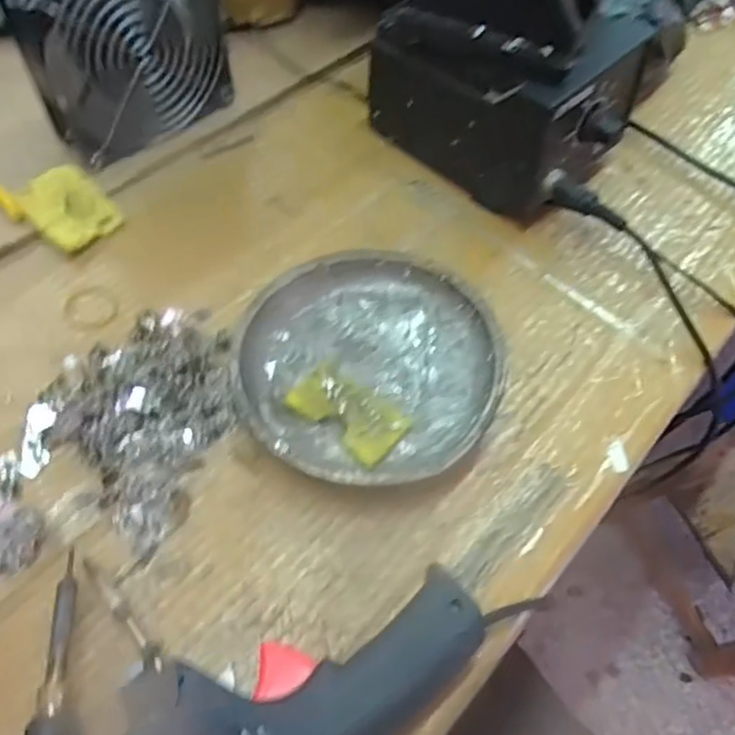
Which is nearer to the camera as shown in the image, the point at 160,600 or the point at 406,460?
the point at 160,600

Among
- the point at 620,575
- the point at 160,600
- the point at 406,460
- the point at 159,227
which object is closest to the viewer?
the point at 160,600

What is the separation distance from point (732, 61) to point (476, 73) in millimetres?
292

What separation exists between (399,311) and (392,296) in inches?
0.45

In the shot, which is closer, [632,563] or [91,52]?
[91,52]

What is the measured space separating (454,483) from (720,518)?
2.249ft

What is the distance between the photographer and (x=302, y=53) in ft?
1.65

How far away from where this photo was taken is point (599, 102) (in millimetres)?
413

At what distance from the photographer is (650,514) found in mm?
1093

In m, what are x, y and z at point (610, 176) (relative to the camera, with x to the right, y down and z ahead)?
(0.170, -0.134, 0.473)

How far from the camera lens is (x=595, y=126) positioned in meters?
0.42

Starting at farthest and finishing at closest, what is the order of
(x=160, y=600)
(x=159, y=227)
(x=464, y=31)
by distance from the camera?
(x=159, y=227), (x=464, y=31), (x=160, y=600)

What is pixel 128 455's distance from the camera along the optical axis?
1.122 ft

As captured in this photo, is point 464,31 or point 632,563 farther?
point 632,563

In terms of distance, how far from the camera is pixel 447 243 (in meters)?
0.44

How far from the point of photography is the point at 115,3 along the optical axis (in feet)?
1.27

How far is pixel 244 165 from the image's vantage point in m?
0.46

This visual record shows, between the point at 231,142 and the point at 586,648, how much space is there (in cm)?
90.9

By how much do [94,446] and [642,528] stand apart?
0.97 m

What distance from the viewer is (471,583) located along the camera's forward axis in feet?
1.06

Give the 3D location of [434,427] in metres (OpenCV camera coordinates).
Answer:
(0.035, 0.032, 0.357)

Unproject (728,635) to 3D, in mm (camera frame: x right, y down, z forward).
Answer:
(564, 418, 1055)

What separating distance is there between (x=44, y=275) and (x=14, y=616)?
19.9cm
